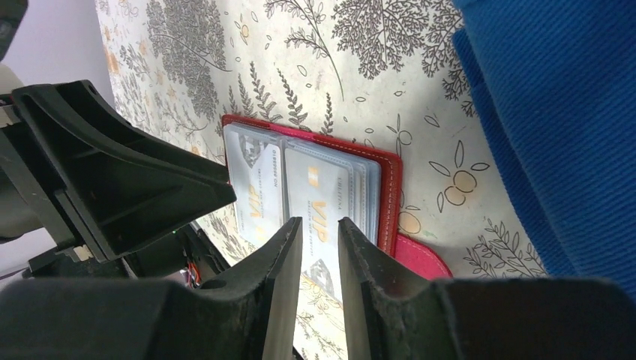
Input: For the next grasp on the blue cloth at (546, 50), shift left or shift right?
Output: Right
